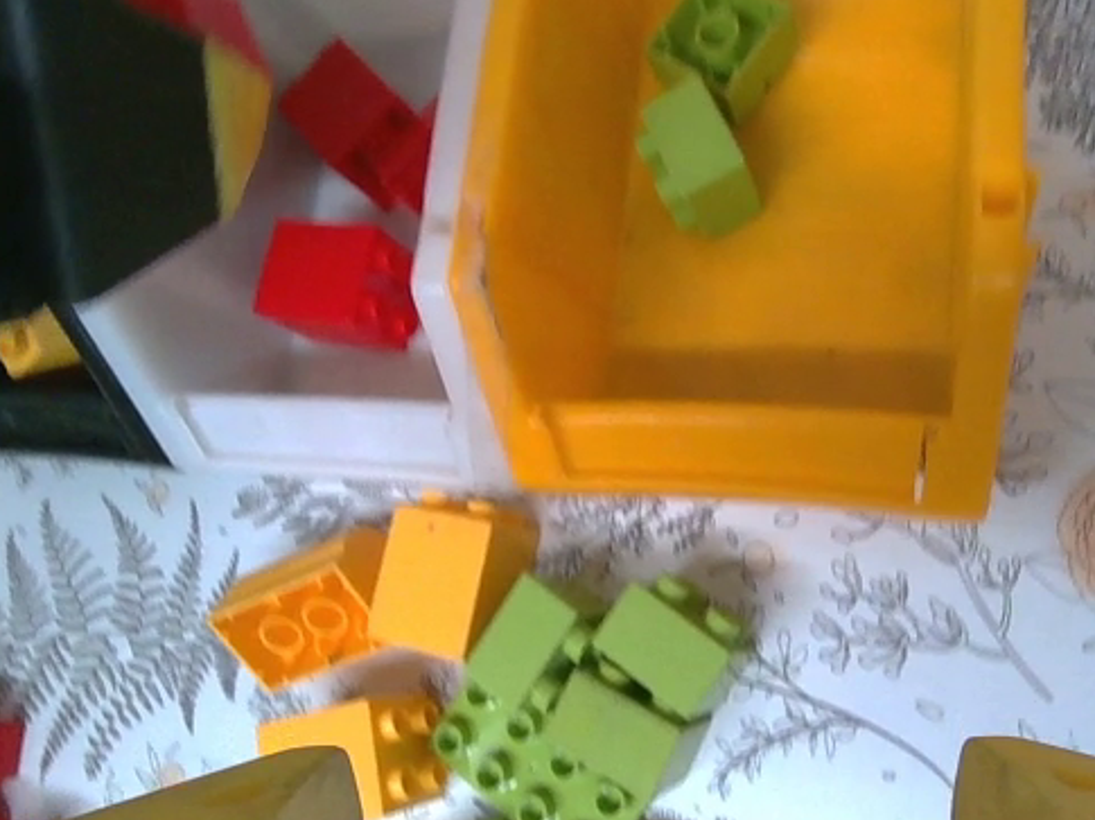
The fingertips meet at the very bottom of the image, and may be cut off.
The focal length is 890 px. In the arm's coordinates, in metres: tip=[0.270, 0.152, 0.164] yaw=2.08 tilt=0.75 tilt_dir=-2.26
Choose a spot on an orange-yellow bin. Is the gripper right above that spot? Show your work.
Orange-yellow bin: at (816, 355)
Going straight down, the gripper lands at: (835, 714)
Error right in the image ≈ 0.002 m
Error up in the image ≈ 0.098 m
Image right, in the arm's axes = (cos(yaw), sin(yaw)) = (cos(2.08), sin(2.08)) = (-0.487, 0.873)
Image up, in the arm's axes = (-sin(yaw), cos(yaw)) = (-0.873, -0.487)
Move = error right * image right + error up * image up = 0.002 * (-0.487, 0.873) + 0.098 * (-0.873, -0.487) = (-0.087, -0.046) m
Target = tip + move = (0.270, 0.152) + (-0.087, -0.046) = (0.183, 0.106) m
Distance to move = sqrt((-0.087)^2 + (-0.046)^2) = 0.098 m
Lined up (within 0.02 m)? 0.098 >= 0.02, so no
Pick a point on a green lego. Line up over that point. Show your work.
Green lego: at (732, 30)
Going straight down, the gripper lands at: (835, 714)
Error right in the image ≈ -0.013 m
Error up in the image ≈ 0.192 m
Image right, in the arm's axes = (cos(yaw), sin(yaw)) = (cos(2.08), sin(2.08)) = (-0.487, 0.873)
Image up, in the arm's axes = (-sin(yaw), cos(yaw)) = (-0.873, -0.487)
Move = error right * image right + error up * image up = -0.013 * (-0.487, 0.873) + 0.192 * (-0.873, -0.487) = (-0.161, -0.105) m
Target = tip + move = (0.270, 0.152) + (-0.161, -0.105) = (0.109, 0.047) m
Distance to move = sqrt((-0.161)^2 + (-0.105)^2) = 0.192 m
Already lined up (within 0.02 m)? 0.192 >= 0.02, so no
